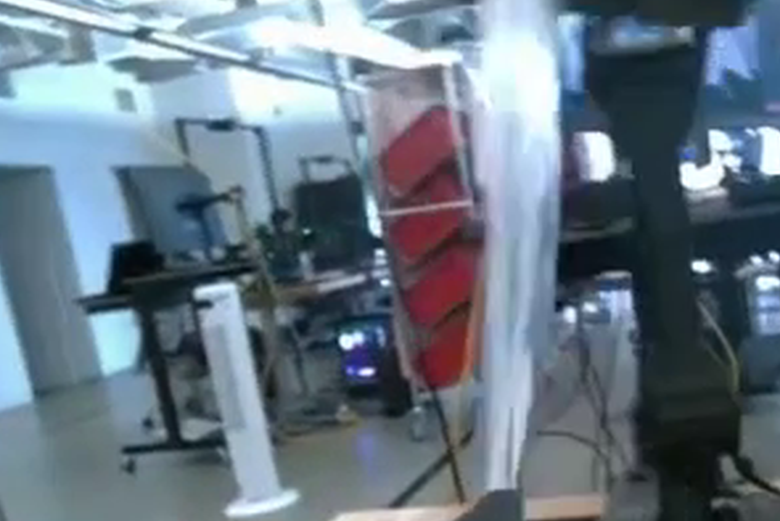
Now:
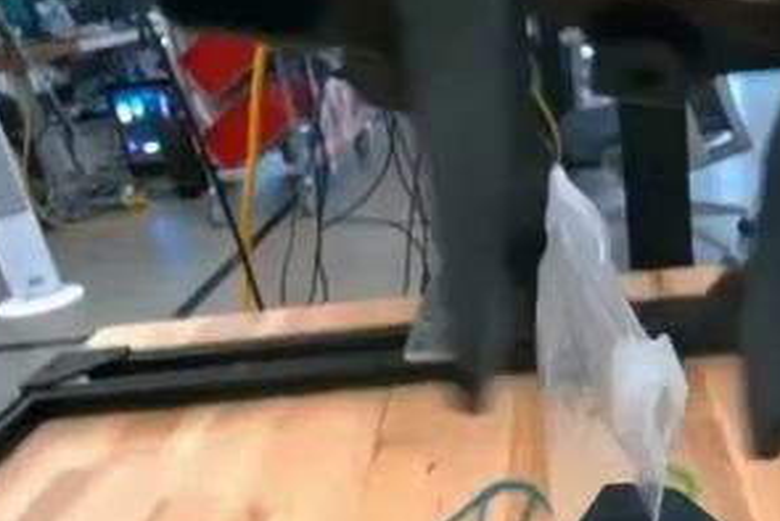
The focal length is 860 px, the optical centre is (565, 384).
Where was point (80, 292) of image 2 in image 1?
[295, 496]
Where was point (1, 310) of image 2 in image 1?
[230, 510]
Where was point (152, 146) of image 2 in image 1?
[367, 371]
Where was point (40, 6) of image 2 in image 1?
[291, 257]
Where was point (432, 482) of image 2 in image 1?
out of view
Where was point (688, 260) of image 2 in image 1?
out of view
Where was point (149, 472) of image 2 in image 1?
out of view
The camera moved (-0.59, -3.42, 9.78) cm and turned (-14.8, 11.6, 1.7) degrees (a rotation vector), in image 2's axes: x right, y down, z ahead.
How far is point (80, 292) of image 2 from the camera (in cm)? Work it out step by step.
Match in image 1: (295, 496)
Lens distortion: small
Without the rotation = (295, 496) rotated by (14.8, -11.6, -1.7) degrees = (88, 283)
Parallax in y = 283 - 292 = -9 px, too small to triangulate
Depth ≈ 332.4 cm
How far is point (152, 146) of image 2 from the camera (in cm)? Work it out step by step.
Match in image 1: (367, 371)
Lens distortion: small
Without the rotation = (367, 371) rotated by (14.8, -11.6, -1.7) degrees = (155, 142)
Parallax in y = 142 - 146 = -4 px, too small to triangulate
Depth ≈ 434.0 cm
